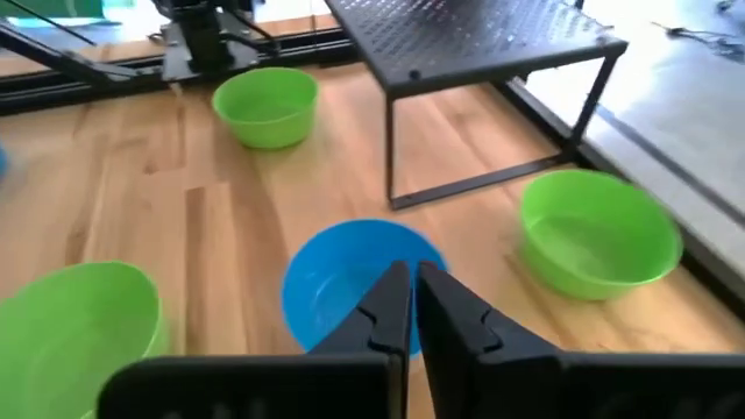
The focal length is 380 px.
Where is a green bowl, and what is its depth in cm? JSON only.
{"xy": [601, 243], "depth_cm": 33.8}
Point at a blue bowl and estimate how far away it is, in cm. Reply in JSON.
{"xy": [345, 257], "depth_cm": 31.4}
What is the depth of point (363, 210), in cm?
37.5
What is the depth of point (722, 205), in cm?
158.9
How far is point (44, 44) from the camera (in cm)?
45.9
